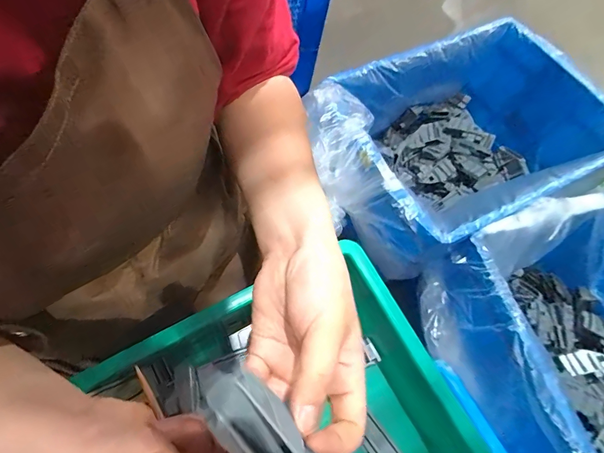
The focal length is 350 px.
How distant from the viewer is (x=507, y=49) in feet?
3.113

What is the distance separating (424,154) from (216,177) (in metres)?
0.804

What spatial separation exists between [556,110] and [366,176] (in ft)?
1.679

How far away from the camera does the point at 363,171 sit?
2.318 ft

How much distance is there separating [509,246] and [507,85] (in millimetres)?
493

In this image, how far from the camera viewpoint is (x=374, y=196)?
0.691 m

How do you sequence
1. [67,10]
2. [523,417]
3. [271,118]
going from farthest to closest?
1. [523,417]
2. [271,118]
3. [67,10]

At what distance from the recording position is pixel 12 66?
15.4cm

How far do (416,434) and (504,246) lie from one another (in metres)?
0.465

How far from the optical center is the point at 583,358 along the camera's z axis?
0.828 m

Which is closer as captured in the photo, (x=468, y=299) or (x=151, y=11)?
(x=151, y=11)

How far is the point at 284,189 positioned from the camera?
0.269 metres

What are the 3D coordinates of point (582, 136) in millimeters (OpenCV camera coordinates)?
(597, -194, 846)

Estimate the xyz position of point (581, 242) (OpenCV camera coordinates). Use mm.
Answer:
(561, 34, 793)

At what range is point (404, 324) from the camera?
32.9 centimetres

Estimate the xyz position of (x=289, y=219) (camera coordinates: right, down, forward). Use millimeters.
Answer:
(-11, -5, 256)

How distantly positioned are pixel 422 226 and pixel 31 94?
58.9 centimetres

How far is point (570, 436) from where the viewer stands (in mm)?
526

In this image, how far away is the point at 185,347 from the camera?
33.4 cm

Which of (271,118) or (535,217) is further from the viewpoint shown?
(535,217)

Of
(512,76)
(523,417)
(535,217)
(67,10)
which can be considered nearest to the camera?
(67,10)

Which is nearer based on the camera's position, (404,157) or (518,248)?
(518,248)

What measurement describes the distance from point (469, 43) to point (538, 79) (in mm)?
184
